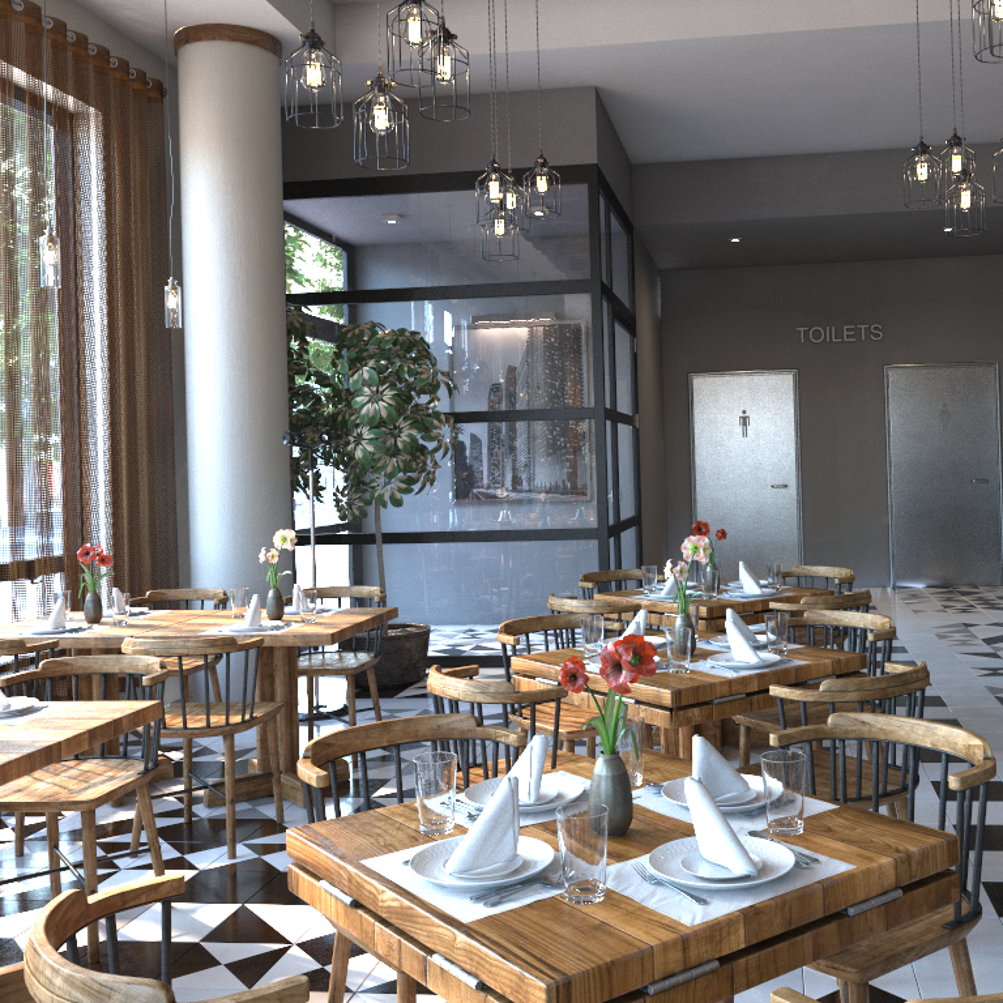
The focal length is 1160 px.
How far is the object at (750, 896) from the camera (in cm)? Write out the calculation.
Opposite edges: (608, 884), (852, 866)
True size: about 38.8 cm
Size in pixels = sqrt((852 - 608)^2 + (884 - 866)^2) = 245 px
Depth = focal length * true size / size in pixels = 1160 * 38.8 / 245 = 183.7 cm
